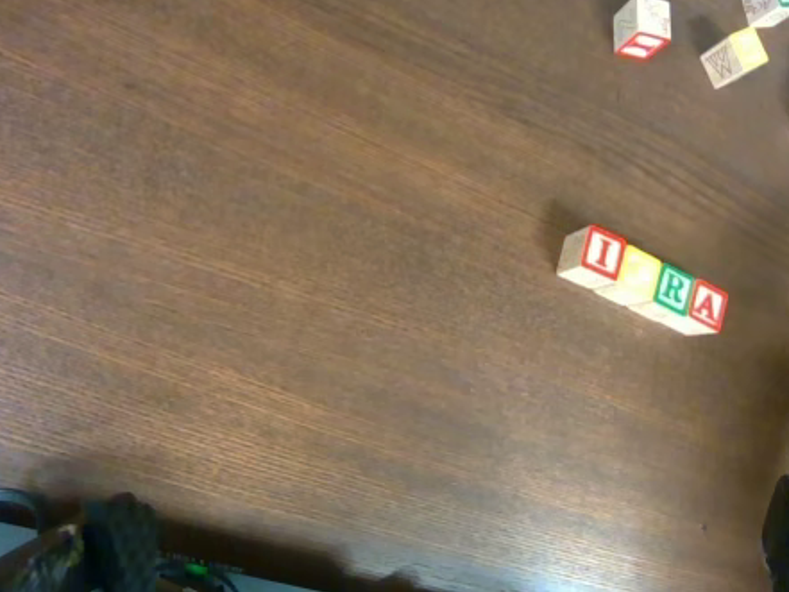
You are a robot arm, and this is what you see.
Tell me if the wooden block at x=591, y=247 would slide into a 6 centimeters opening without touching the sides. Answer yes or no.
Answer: Yes
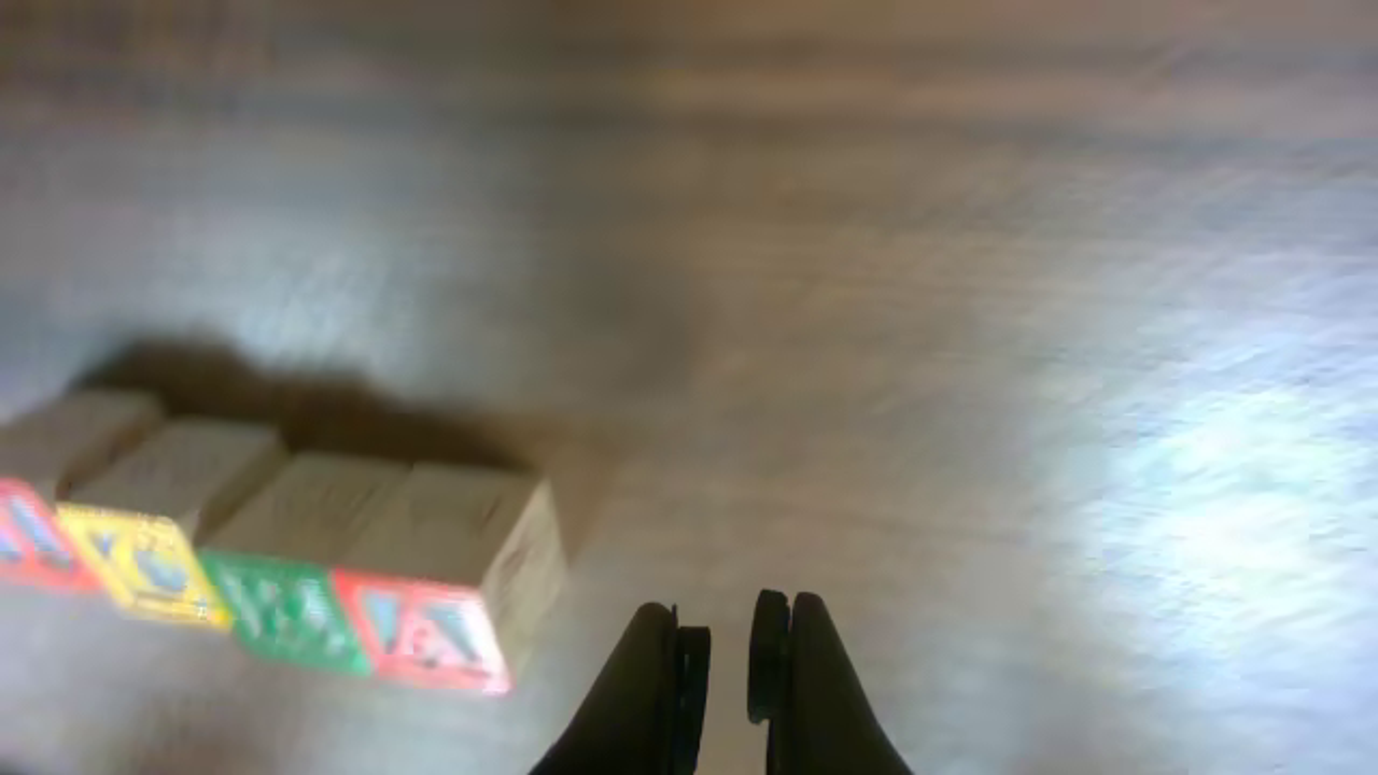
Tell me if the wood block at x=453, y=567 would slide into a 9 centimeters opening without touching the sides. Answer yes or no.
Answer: Yes
